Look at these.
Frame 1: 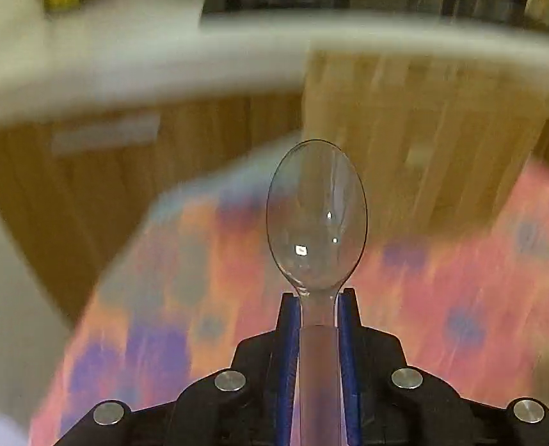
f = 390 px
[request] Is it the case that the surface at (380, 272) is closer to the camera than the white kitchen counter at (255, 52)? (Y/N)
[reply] Y.
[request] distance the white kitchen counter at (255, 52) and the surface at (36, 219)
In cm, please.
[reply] 40.3 cm.
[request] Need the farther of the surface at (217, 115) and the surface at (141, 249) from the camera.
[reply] The surface at (217, 115).
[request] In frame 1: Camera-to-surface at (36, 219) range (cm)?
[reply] 51.7 cm.
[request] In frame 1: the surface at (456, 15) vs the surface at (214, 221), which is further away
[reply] The surface at (456, 15).
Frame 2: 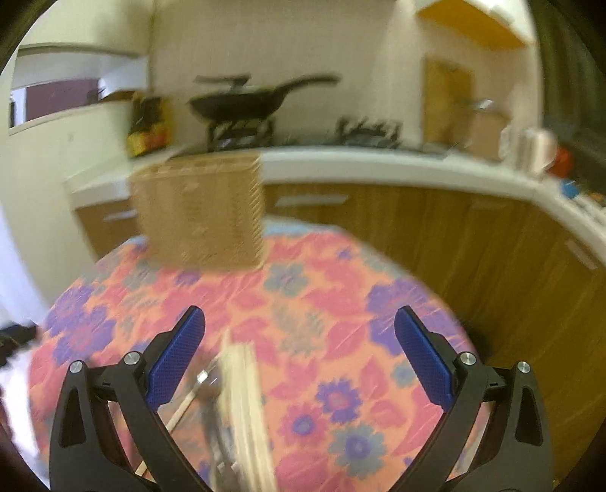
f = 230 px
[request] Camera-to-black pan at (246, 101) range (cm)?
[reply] 53.1 cm.
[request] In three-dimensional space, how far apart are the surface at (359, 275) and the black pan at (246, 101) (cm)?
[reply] 53.8 cm.
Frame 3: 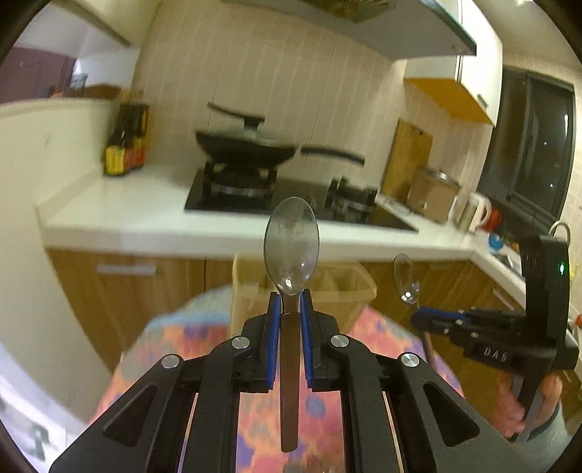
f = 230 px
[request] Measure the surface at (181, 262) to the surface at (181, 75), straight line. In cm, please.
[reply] 77.4 cm.
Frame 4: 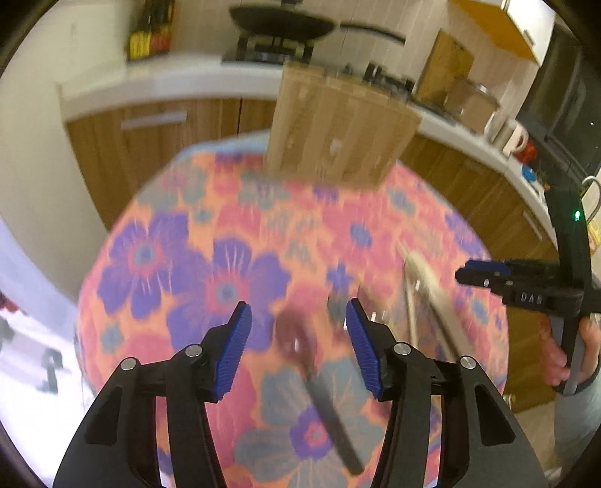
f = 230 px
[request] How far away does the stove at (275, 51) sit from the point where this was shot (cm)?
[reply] 47.0 cm.
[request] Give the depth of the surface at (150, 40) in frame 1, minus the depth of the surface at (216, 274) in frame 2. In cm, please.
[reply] 10.0 cm.
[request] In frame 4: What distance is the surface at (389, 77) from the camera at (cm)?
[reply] 60.6 cm.
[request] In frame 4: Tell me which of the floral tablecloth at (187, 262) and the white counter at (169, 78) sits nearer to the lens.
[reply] The floral tablecloth.
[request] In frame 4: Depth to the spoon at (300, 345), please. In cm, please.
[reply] 18.6 cm.
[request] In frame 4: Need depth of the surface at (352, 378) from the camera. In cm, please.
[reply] 17.7 cm.
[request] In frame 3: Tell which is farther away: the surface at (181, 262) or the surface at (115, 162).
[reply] The surface at (115, 162).
